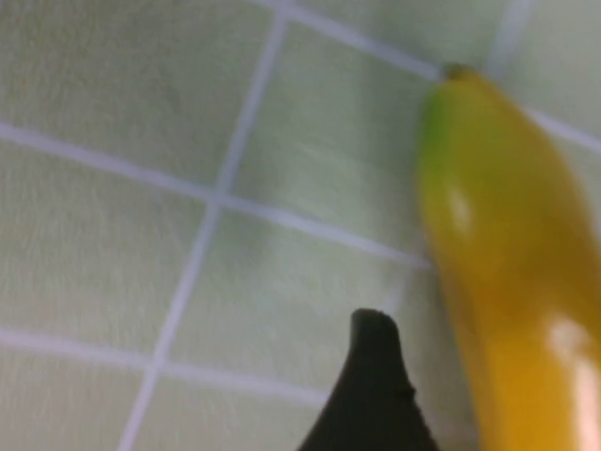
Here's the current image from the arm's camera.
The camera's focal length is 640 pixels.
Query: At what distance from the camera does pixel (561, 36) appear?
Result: 16.6 cm.
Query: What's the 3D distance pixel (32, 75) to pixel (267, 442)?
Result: 11.1 cm.
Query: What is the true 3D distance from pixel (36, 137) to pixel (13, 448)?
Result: 7.7 cm.
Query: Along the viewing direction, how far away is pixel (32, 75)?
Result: 13.4 cm.
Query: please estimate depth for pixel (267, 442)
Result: 17.7 cm.
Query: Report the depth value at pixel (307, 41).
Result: 14.8 cm.
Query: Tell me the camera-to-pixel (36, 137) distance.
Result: 13.7 cm.
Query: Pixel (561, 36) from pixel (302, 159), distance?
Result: 7.5 cm.
